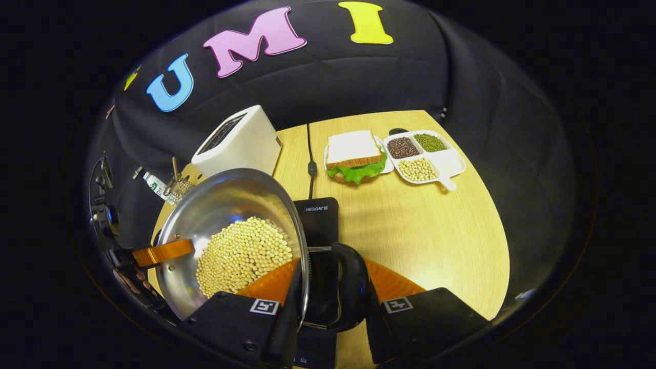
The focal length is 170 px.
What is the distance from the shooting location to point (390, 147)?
1.121 ft

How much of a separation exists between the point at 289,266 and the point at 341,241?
0.143 m

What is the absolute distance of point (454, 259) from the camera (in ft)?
0.572

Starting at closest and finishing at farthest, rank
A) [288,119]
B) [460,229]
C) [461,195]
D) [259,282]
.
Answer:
[259,282] → [460,229] → [461,195] → [288,119]

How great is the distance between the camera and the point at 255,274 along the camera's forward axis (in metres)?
0.164

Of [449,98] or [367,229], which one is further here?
[449,98]

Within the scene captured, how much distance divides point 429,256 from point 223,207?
0.325 metres

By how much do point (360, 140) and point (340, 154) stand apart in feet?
0.199

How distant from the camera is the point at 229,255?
0.621 feet

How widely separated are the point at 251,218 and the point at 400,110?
753mm

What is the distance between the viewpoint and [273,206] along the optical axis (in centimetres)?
19.1

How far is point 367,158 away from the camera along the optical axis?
0.936 ft

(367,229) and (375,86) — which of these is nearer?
(367,229)

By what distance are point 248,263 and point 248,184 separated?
11.8 centimetres

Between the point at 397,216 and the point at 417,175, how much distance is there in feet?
0.312

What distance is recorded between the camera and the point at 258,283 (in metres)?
0.086

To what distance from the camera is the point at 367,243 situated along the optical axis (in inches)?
9.30

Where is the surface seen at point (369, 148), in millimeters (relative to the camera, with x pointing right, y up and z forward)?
(77, 86, 299)

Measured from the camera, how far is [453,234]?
19.9 centimetres

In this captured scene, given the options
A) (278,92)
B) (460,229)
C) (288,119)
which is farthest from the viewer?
(288,119)

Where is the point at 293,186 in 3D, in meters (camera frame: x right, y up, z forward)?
(-0.081, 0.006, 0.367)

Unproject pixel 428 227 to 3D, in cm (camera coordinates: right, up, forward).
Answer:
(15.7, -6.9, 22.2)
